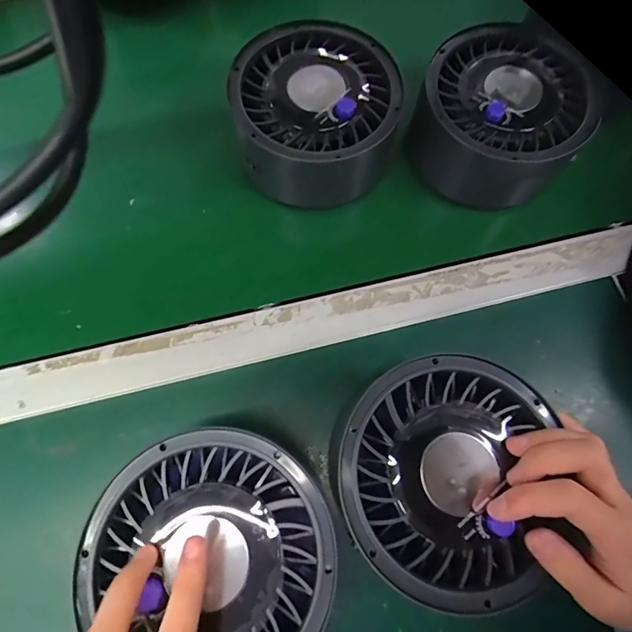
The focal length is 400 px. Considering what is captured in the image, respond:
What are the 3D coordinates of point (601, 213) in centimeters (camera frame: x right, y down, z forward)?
(28.5, -10.2, 40.5)

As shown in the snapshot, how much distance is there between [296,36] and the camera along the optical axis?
336mm

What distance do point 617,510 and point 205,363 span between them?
27.4cm

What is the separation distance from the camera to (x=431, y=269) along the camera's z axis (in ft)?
1.154

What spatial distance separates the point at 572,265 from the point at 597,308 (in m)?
0.042

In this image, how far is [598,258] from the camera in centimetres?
35.2

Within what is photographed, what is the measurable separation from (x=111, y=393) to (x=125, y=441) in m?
0.039

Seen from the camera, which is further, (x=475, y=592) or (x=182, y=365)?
(x=182, y=365)

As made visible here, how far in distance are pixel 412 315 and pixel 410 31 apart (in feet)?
1.733

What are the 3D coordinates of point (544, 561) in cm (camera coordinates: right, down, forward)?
(12.0, 12.9, 21.2)

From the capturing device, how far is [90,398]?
307 mm

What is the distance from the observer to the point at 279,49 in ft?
1.094

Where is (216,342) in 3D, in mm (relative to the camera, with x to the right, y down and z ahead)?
(-79, 21, 322)

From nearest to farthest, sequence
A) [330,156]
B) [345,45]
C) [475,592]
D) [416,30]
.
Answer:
1. [475,592]
2. [330,156]
3. [345,45]
4. [416,30]

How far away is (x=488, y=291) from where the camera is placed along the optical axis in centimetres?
33.9

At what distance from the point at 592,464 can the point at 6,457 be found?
0.388 metres

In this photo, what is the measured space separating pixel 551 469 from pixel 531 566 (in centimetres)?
5.3

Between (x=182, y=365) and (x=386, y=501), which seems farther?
(x=182, y=365)

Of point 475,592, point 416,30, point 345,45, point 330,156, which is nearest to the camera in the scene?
point 475,592

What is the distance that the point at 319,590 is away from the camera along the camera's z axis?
21.7 cm

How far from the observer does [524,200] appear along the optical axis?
38.0 cm

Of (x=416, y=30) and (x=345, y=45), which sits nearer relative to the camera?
(x=345, y=45)

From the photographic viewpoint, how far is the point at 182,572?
0.189 metres
